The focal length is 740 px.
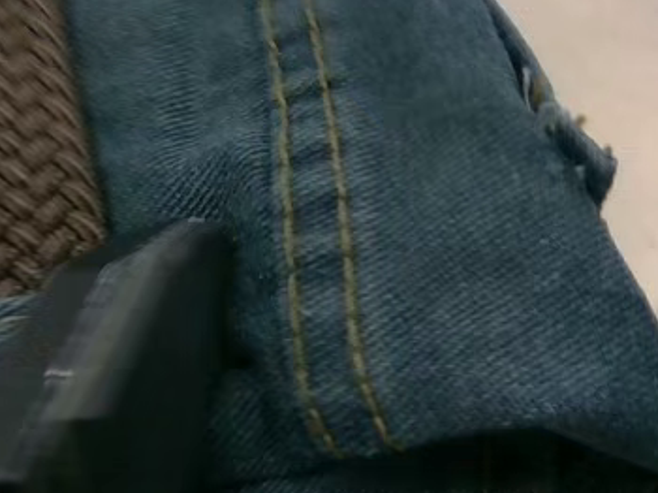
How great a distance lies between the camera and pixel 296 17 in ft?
0.33

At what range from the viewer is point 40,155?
9.3cm

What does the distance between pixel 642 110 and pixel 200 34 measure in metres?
0.07

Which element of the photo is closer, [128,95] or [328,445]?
[328,445]

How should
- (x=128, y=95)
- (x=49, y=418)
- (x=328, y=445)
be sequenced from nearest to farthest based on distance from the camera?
(x=49, y=418) → (x=328, y=445) → (x=128, y=95)

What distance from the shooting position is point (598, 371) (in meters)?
0.08

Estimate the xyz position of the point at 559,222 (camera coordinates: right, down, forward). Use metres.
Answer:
(0.029, -0.003, 0.090)

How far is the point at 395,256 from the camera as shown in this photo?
0.276 feet

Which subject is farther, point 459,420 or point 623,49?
point 623,49

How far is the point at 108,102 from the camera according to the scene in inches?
3.98

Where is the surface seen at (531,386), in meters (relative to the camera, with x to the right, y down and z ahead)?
(0.021, 0.015, 0.077)

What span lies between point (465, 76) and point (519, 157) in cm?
1.4

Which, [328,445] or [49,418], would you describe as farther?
[328,445]

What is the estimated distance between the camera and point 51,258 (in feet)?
0.29

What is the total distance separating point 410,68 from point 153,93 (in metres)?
0.04

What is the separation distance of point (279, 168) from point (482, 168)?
0.03 metres

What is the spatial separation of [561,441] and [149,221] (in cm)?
5.6

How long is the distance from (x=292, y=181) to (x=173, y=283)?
0.86 inches

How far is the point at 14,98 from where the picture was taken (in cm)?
9.5

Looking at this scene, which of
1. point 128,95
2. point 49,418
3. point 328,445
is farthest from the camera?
point 128,95

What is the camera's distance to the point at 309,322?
0.269 feet

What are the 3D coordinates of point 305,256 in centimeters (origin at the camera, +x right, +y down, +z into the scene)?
(-0.3, 0.1, 8.5)

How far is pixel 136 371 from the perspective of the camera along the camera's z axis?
0.07 m
